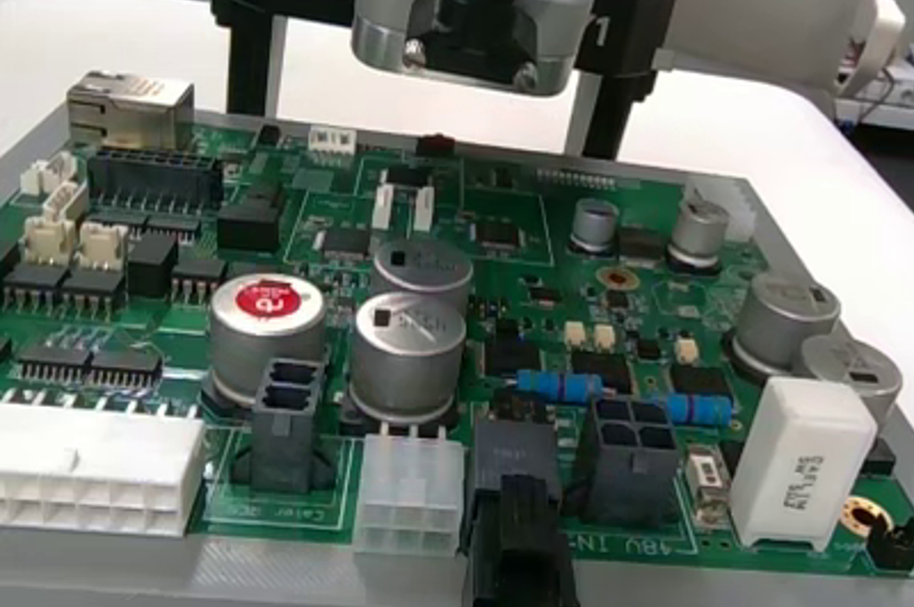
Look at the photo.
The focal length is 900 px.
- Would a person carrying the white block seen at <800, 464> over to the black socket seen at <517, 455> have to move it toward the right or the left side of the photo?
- left
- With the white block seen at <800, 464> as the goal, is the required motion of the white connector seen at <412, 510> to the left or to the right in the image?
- right
